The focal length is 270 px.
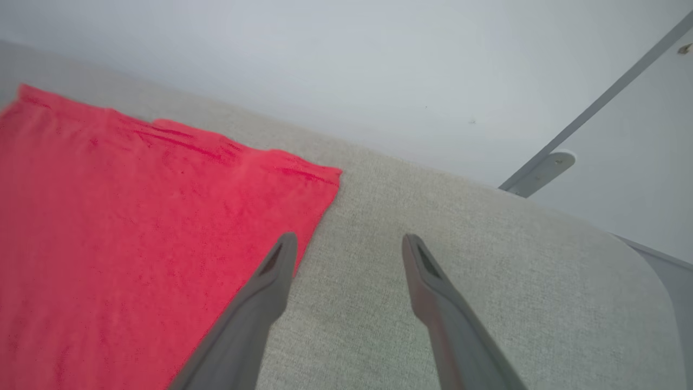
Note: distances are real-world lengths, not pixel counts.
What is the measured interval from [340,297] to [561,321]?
0.193m

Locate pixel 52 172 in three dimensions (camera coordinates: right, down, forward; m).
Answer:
(-0.275, -0.020, 0.238)

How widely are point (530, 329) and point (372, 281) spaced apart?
137 millimetres

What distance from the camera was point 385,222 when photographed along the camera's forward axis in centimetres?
24.6

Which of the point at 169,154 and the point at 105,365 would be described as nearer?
the point at 105,365

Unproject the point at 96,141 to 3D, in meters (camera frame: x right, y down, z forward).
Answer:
(-0.247, -0.052, 0.257)

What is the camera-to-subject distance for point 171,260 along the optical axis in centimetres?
21.1

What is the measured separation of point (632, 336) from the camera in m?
0.229

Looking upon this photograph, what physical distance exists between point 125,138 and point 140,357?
203 mm

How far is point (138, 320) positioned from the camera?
19.0 cm

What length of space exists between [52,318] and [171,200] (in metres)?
0.118

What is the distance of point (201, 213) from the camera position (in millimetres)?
230

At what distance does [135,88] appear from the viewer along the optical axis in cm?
30.6

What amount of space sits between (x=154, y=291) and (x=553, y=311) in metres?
0.329

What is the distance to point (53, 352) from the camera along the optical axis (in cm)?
17.7

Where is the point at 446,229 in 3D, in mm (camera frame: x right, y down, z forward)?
(95, 34, 249)

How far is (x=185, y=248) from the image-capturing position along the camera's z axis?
0.706ft

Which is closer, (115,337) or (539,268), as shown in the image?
(115,337)

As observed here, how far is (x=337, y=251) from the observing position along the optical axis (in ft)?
0.749

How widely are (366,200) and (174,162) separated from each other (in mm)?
186
